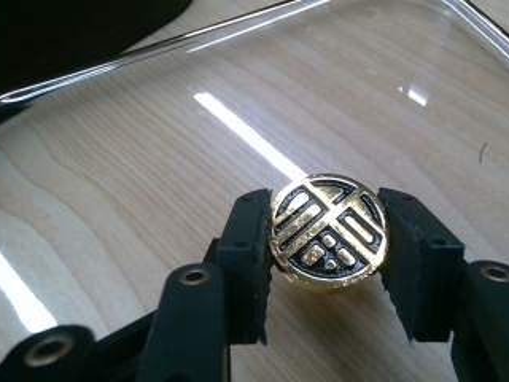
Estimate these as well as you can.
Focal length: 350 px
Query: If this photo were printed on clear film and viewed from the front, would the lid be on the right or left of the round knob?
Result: right
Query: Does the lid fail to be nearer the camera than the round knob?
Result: yes
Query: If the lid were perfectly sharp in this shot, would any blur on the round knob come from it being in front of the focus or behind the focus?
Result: in front of the focus
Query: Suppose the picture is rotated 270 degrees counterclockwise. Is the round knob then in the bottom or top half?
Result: bottom
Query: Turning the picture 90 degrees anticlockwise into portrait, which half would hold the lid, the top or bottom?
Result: top
